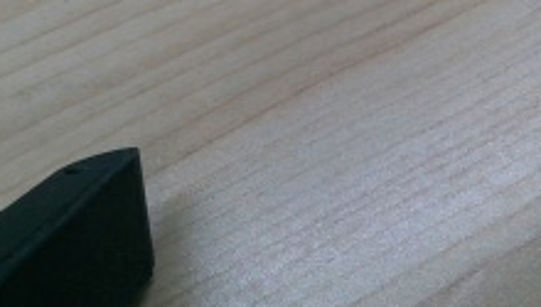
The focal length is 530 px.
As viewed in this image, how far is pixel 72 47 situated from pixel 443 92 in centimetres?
10.5

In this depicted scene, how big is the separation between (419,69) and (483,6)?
0.098 feet

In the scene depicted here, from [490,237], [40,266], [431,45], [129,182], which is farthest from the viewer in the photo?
[431,45]

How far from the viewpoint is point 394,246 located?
121 mm

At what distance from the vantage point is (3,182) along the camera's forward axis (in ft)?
0.468

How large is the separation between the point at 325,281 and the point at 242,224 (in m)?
0.024

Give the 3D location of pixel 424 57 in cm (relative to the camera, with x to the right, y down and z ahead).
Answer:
(4.2, -2.6, 14.1)

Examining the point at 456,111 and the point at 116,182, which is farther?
the point at 456,111

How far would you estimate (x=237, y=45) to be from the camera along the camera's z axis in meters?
0.151

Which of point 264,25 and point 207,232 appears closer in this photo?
point 207,232

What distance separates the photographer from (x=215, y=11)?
0.158 m

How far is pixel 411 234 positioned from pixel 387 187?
13 mm

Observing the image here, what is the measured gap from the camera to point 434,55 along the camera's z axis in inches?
5.56

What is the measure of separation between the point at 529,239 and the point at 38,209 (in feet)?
0.327

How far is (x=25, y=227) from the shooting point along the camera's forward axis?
73 millimetres

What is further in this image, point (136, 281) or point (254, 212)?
point (254, 212)

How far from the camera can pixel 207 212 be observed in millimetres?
131

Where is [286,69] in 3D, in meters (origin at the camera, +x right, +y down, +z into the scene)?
(0.005, -0.023, 0.146)

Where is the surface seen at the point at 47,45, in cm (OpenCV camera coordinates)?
(-6.2, -3.1, 16.0)

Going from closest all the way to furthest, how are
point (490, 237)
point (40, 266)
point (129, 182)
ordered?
1. point (40, 266)
2. point (129, 182)
3. point (490, 237)

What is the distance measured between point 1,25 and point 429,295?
141mm

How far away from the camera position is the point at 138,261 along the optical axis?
95 mm

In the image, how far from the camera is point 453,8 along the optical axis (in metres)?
0.147
